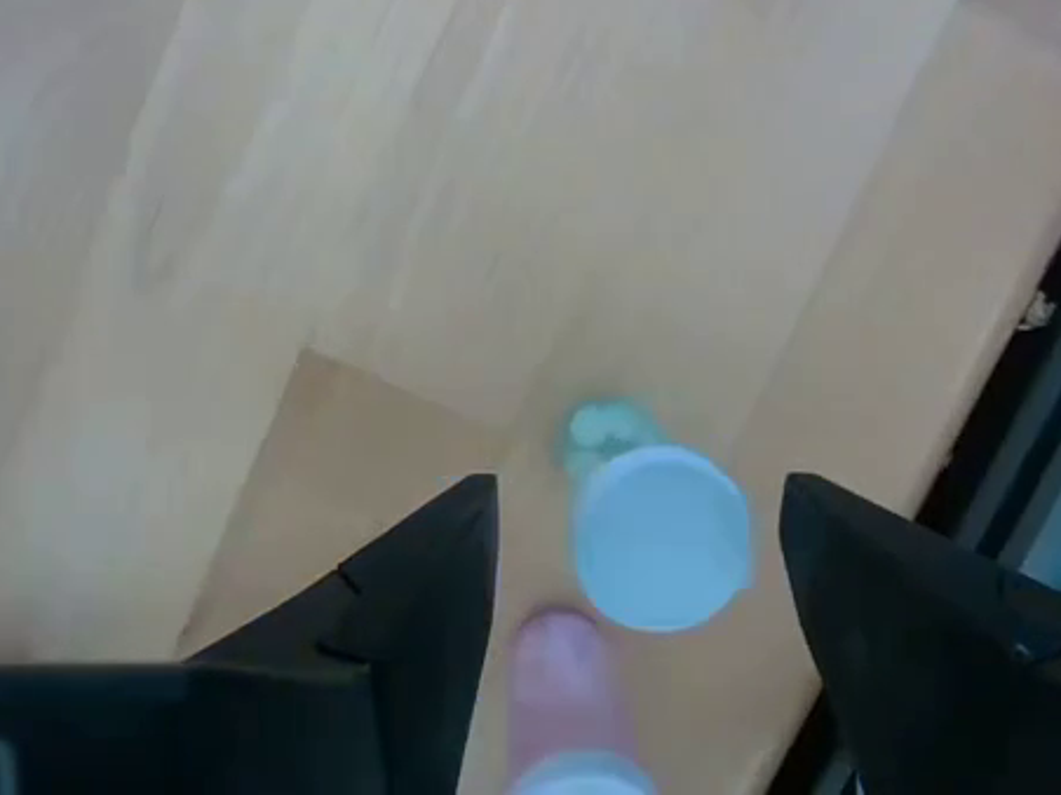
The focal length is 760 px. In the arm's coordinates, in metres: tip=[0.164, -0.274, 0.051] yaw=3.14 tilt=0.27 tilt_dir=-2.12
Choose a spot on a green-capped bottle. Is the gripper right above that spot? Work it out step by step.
Green-capped bottle: at (604, 430)
Spot straight below the gripper: (633, 508)
Error right in the picture ≈ 0.006 m, after correcting for the viewing angle (in raw pixels, the point is left of the landing spot)
Error up in the picture ≈ 0.002 m
Picture right, in the arm's axes = (cos(yaw), sin(yaw)) = (cos(3.14), sin(3.14)) = (-1.000, 0.002)
Picture up, in the arm's axes = (-sin(yaw), cos(yaw)) = (-0.002, -1.000)
Move = error right · picture right + error up · picture up = 0.006 · (-1.000, 0.002) + 0.002 · (-0.002, -1.000) = (-0.006, -0.002) m
Goal = tip + move = (0.164, -0.274) + (-0.006, -0.002) = (0.158, -0.276) m
Length of the move = √((-0.006)² + (-0.002)²) = 0.006 m
Lined up (within 0.02 m)? 0.006 < 0.02, so yes
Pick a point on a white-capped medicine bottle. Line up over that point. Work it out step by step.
White-capped medicine bottle: at (658, 540)
Spot straight below the gripper: (633, 508)
Error right in the picture ≈ 0.004 m
Error up in the picture ≈ -0.004 m
Picture right, in the arm's axes = (cos(yaw), sin(yaw)) = (cos(3.14), sin(3.14)) = (-1.000, 0.002)
Picture up, in the arm's axes = (-sin(yaw), cos(yaw)) = (-0.002, -1.000)
Move = error right · picture right + error up · picture up = 0.004 · (-1.000, 0.002) + (-0.004) · (-0.002, -1.000) = (-0.004, 0.004) m
Goal = tip + move = (0.164, -0.274) + (-0.004, 0.004) = (0.160, -0.270) m
Length of the move = √((-0.004)² + 0.004²) = 0.006 m
Lined up already (within 0.02 m)? 0.006 < 0.02, so yes
